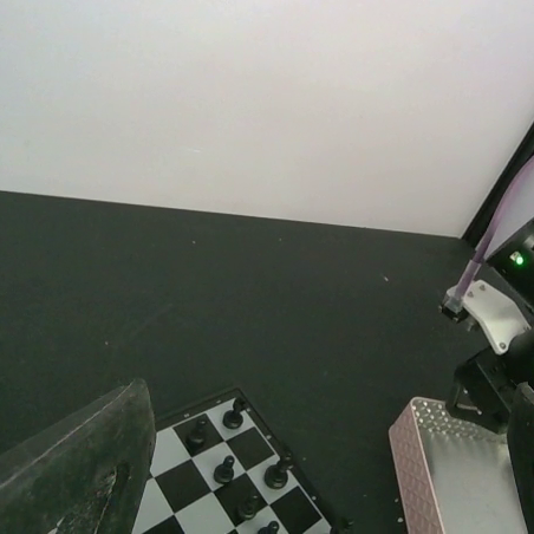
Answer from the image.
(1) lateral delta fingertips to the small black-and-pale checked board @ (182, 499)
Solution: Left 11.0 centimetres
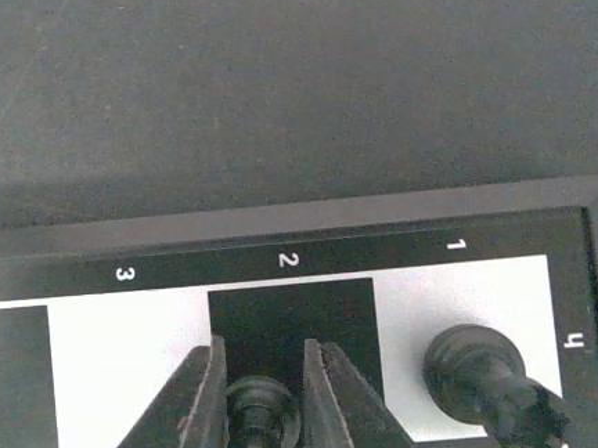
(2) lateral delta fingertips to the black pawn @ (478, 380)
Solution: Right 3.4 centimetres
